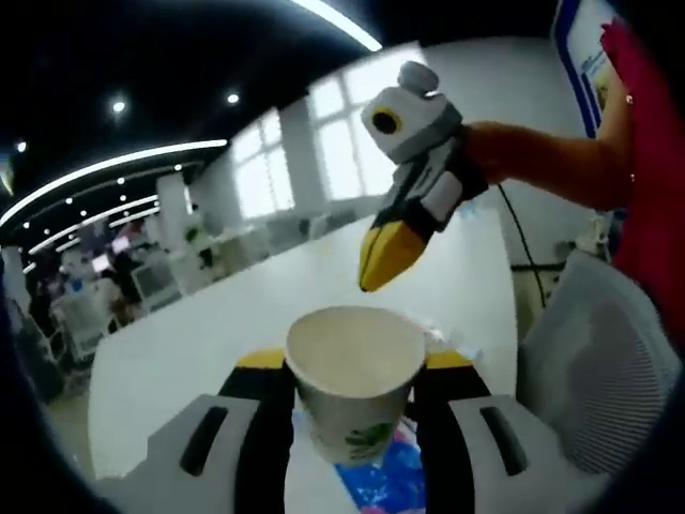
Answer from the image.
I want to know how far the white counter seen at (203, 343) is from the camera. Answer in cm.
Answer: 47.2cm
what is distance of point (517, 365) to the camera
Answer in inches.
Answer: 10.6in
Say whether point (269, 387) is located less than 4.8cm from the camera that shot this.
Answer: no
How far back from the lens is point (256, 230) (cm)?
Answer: 303.9cm
